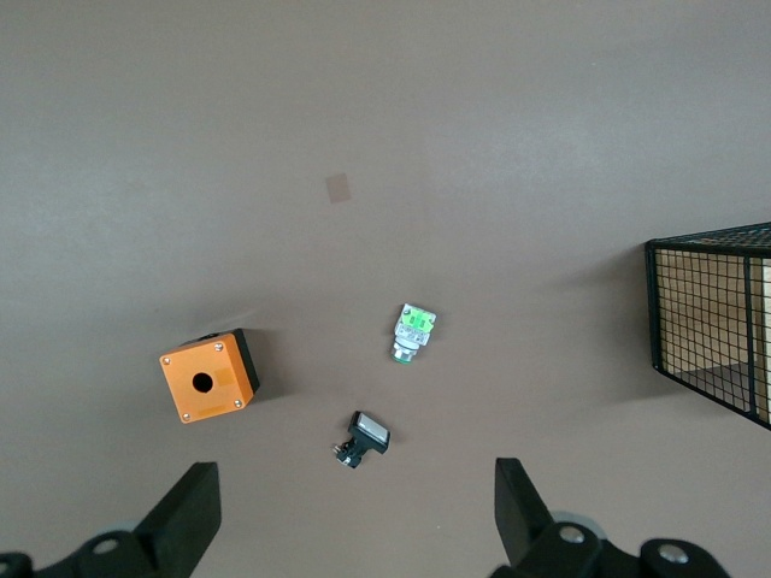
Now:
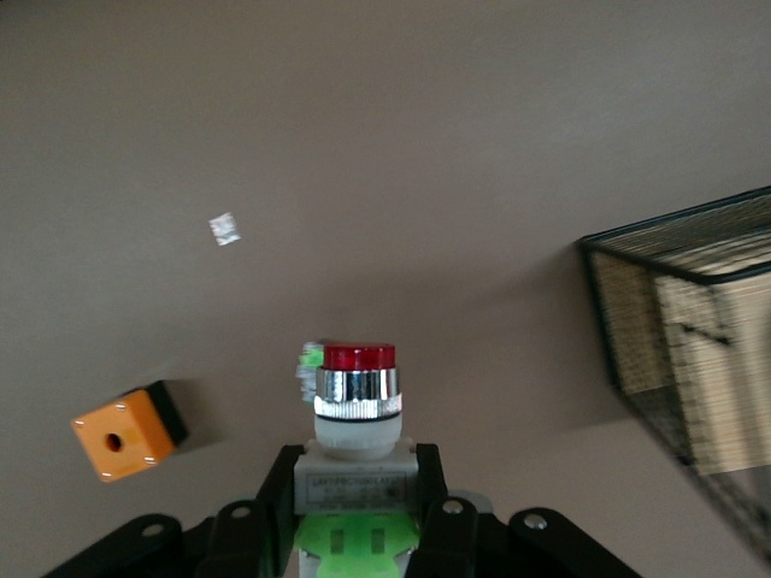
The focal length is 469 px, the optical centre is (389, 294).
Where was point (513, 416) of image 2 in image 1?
[571, 387]
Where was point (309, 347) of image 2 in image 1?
[407, 308]
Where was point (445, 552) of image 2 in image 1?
on the gripper
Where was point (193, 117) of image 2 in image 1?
[327, 79]
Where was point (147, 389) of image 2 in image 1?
[233, 334]
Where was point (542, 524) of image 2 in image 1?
on the gripper
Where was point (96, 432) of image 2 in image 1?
[186, 371]
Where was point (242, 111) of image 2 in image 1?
[376, 83]
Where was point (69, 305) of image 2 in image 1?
[153, 242]
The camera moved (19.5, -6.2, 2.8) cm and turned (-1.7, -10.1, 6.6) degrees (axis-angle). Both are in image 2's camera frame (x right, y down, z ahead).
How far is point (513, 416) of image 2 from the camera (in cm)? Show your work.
In image 1: (571, 387)
Lens distortion: small
Corrected for the turn = (571, 387) rotated by (1.7, 10.1, -6.6) degrees = (683, 352)
Disparity in x = 683 − 513 = 170 px
Pixels from centre = 683 − 389 = 294 px
Depth = (focal length × move right − pixels from centre × move ahead) / disparity = (469 × 19.5 − 294 × 2.8) / 170 = (9145.5 − 823.2) / 170 = 8322.3 / 170 = 49.0 cm
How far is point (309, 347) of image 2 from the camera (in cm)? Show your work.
In image 1: (407, 308)
Lens distortion: small
Corrected for the turn = (407, 308) rotated by (1.7, 10.1, -6.6) degrees = (492, 287)
Disparity in x = 492 − 309 = 183 px
Pixels from centre = 492 − 389 = 103 px
Depth = (focal length × move right − pixels from centre × move ahead) / disparity = (469 × 19.5 − 103 × 2.8) / 183 = (9145.5 − 288.4) / 183 = 8857.1 / 183 = 48.4 cm
